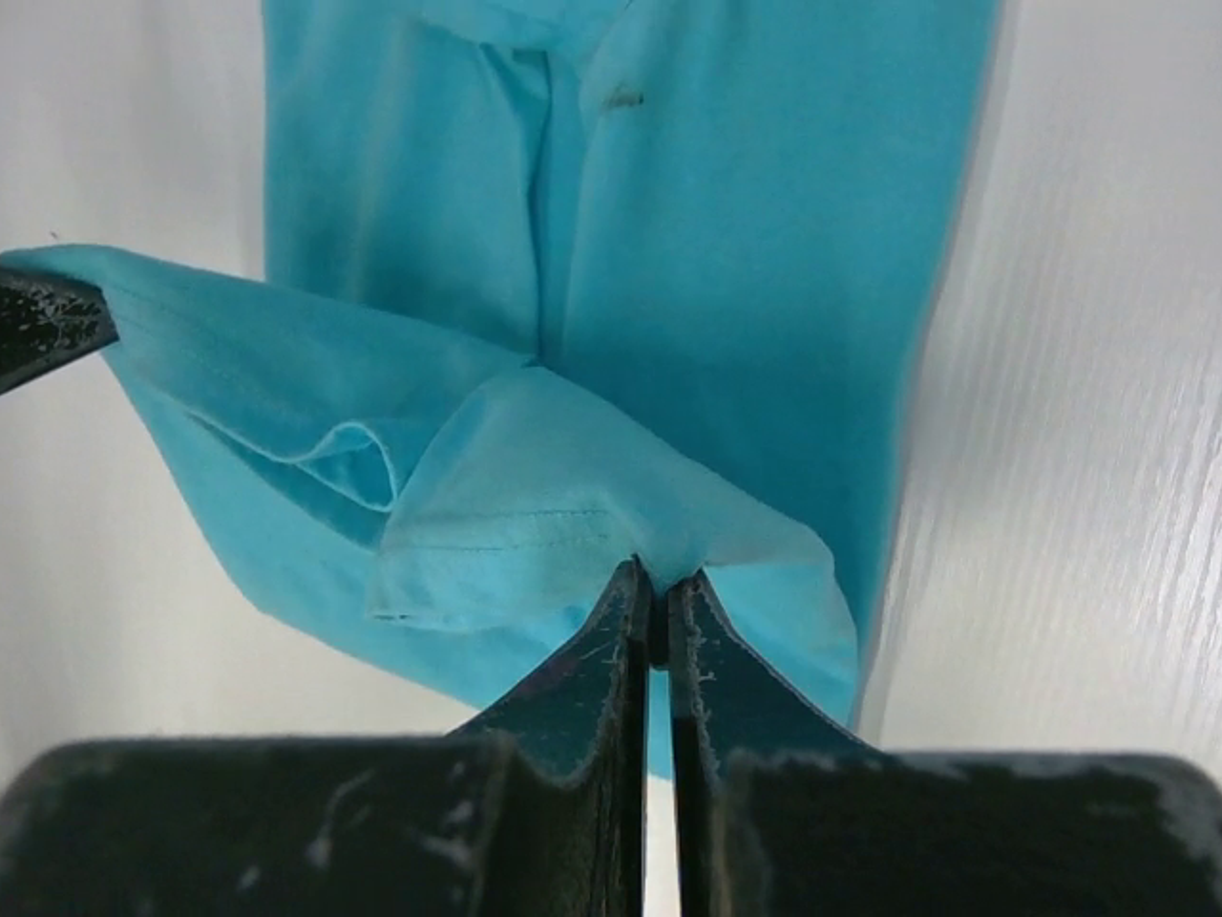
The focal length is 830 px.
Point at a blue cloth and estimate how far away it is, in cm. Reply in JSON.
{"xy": [676, 142], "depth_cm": 20.7}
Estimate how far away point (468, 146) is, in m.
0.232
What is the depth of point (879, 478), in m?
0.209
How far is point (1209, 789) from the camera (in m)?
0.034
